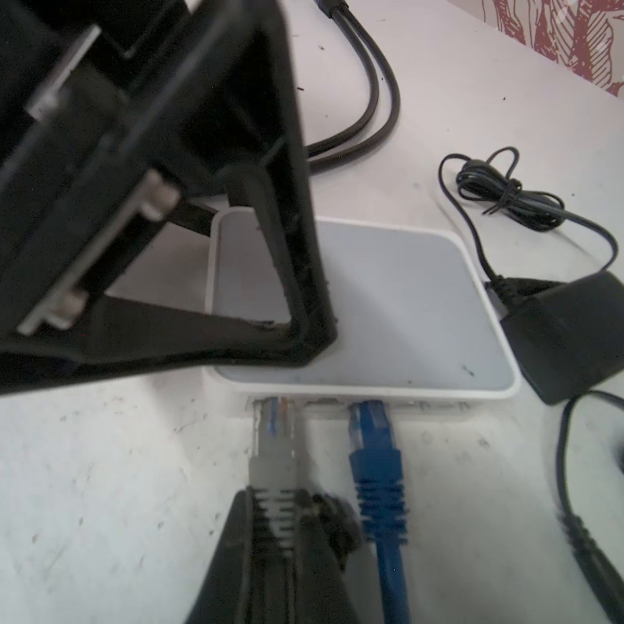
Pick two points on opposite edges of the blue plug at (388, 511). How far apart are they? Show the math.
Actual size ~ 1.2 cm
Endpoints: (360, 515), (405, 510)
Size in the image = sqrt((405 - 360)**2 + (515 - 510)**2) = 45 px
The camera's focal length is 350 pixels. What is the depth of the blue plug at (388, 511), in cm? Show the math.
Distance = focal length * actual size / size in the image = 350 * 1.2 / 45 = 9.3 cm
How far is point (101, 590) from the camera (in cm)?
8.6
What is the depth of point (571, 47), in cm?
38.6
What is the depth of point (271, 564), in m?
0.080
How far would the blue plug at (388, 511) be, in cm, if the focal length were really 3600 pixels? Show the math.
Distance = focal length * actual size / size in the image = 3600 * 1.2 / 45 = 96.0 cm
